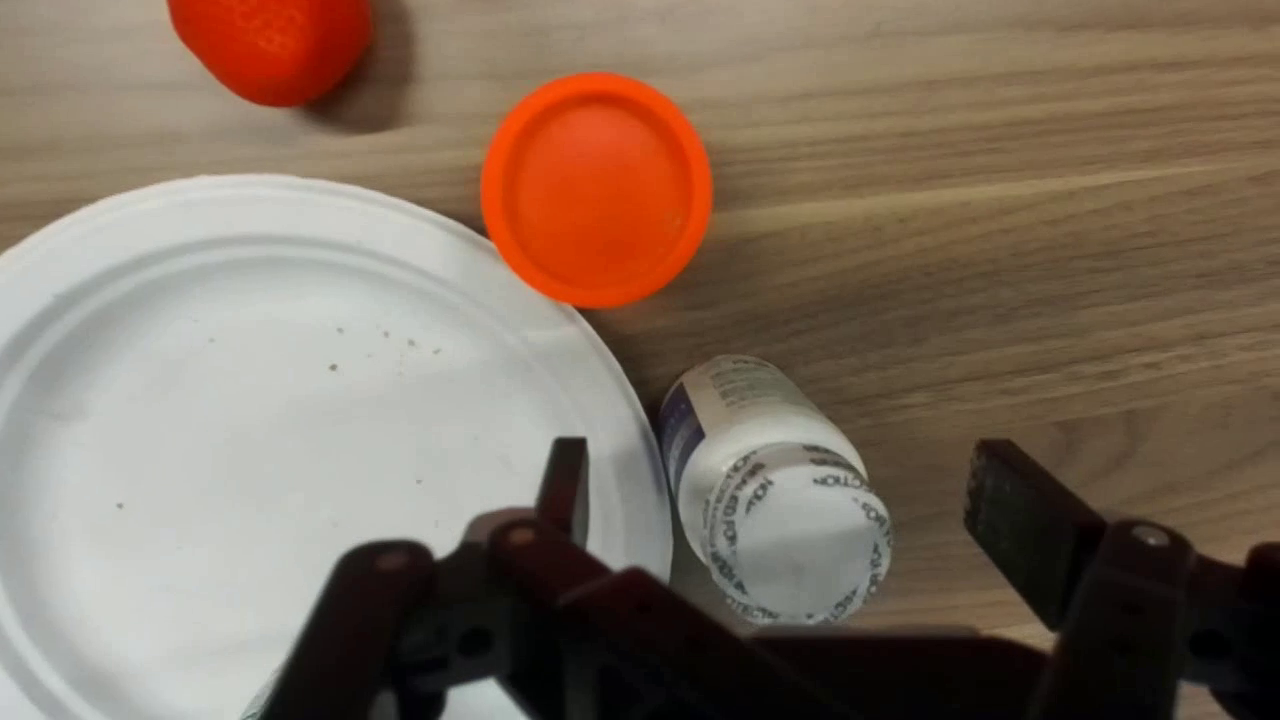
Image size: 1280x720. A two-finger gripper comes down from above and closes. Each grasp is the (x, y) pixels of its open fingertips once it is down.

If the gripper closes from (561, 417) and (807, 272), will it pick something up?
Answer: No

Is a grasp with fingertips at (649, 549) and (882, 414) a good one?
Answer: Yes

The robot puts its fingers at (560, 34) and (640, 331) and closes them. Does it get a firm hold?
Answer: Yes

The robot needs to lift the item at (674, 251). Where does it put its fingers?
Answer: [[487, 280], [707, 99]]

